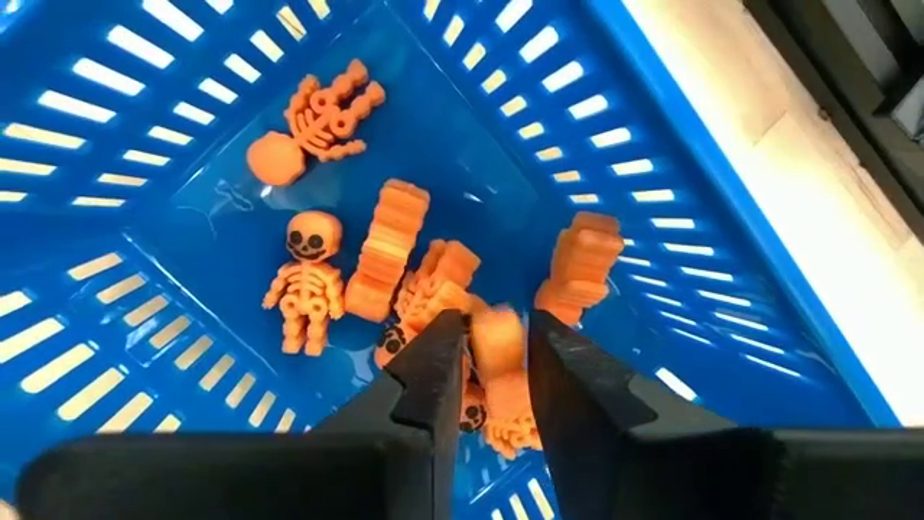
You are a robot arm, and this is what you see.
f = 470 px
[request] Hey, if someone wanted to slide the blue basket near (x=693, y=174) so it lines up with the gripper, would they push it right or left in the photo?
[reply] Left
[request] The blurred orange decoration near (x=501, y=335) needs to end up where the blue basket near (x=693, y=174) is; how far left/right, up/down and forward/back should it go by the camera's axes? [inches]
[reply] Right by 1.1 inches, up by 1.3 inches, back by 1.3 inches
